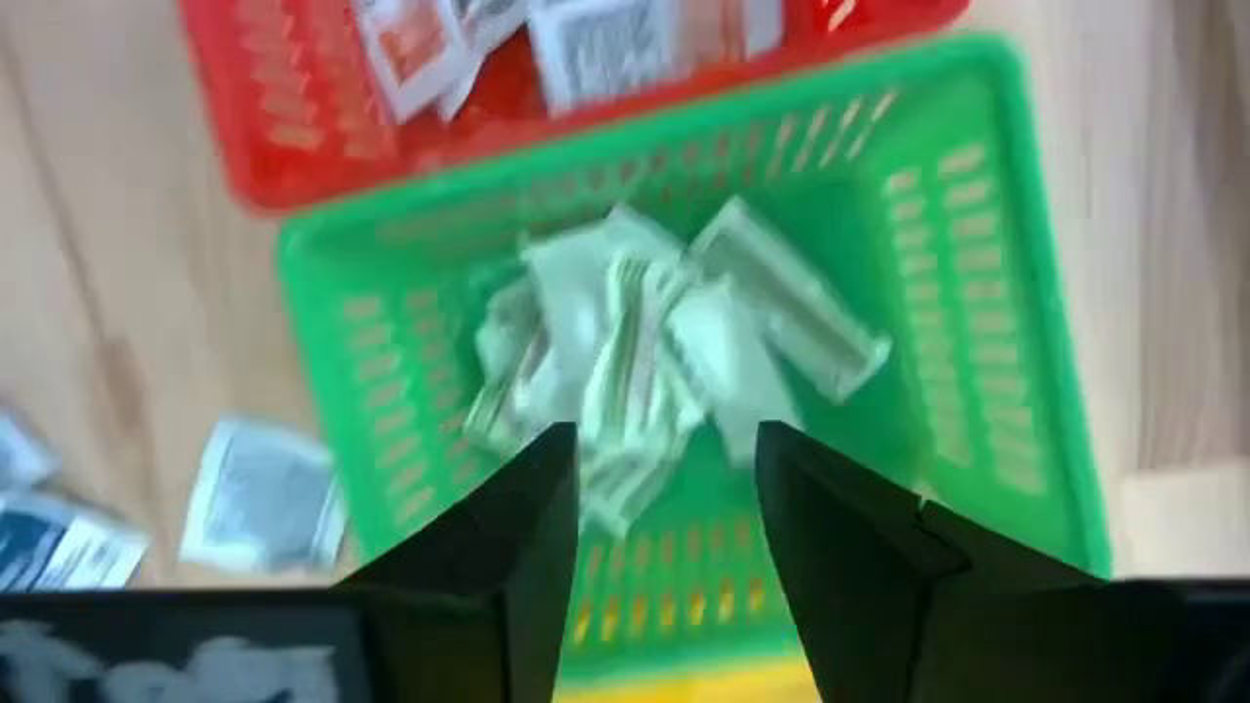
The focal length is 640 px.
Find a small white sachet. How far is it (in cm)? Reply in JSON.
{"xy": [266, 518], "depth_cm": 20.3}
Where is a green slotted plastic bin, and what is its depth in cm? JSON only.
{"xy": [874, 149], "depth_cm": 16.0}
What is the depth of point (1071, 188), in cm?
17.4
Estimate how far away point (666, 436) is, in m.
0.18
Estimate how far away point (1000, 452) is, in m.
0.15
